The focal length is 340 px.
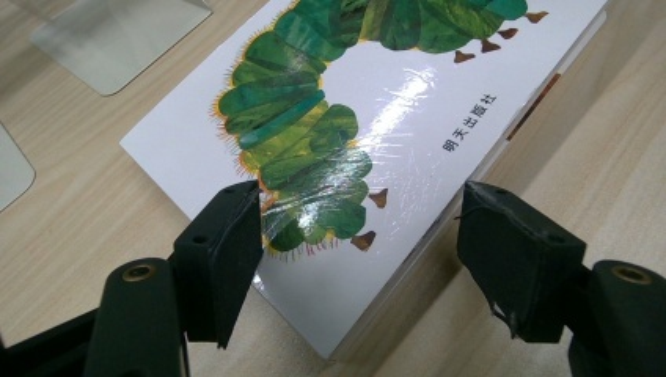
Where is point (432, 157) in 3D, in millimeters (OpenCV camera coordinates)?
(29, -9, 100)

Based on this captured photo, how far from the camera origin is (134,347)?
4.8 cm

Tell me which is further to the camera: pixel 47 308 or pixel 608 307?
pixel 47 308

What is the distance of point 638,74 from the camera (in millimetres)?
136

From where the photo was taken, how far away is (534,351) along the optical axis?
3.78 inches

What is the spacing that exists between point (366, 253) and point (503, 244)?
33 mm

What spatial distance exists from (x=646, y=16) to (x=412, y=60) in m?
0.110

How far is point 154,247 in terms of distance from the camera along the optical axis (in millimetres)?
139

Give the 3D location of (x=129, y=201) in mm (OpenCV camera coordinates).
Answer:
(-93, 6, 154)

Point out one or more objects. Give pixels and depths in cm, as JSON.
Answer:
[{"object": "cover", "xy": [346, 118], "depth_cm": 13.1}]

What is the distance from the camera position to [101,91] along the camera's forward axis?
19.9 cm

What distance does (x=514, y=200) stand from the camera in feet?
0.261

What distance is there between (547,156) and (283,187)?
0.324 feet

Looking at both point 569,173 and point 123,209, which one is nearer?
point 569,173

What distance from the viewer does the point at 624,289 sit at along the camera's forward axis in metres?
0.056

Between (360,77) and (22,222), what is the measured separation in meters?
0.172

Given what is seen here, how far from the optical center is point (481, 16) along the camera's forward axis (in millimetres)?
137

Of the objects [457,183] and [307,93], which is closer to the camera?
[457,183]
